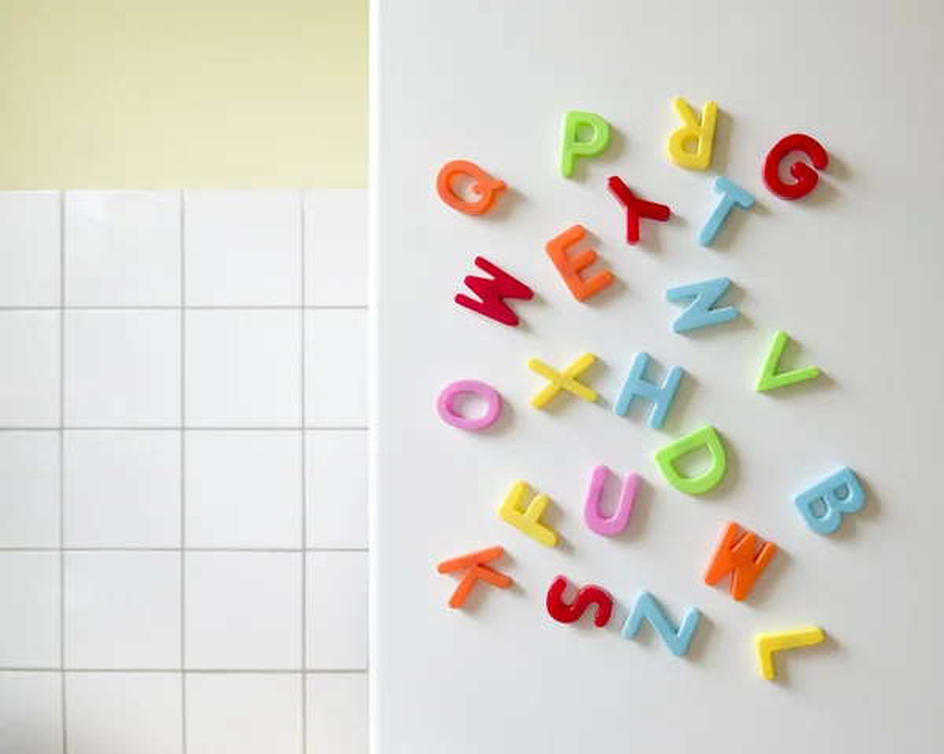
<question>Is the square white tile near (123, 609) located more distant from the camera compared to the orange letter k near (474, 573)? True or false?</question>
<answer>True</answer>
<question>Is the point at (241, 609) located more distant from the camera compared to the point at (839, 296)? True or false?</question>
<answer>True</answer>
<question>Checking: how far is the red letter w near (494, 293) from my camera right now? No need to be exact.</question>
<answer>~793mm</answer>
<question>Estimate the distance from the camera to the colorful plastic letter near (661, 624). No need to be exact.</question>
<answer>~793mm</answer>
<question>Compute the depth of the point at (626, 73) in camera coordinates. No need to be exact.</question>
<answer>~796mm</answer>
<question>Would you say the point at (719, 145) sits under 400mm away from the camera? True or false?</question>
<answer>False</answer>
<question>What is the true 3D distance from the square white tile near (123, 609) to the red letter w near (494, 293)? No need to be exact.</question>
<answer>~492mm</answer>
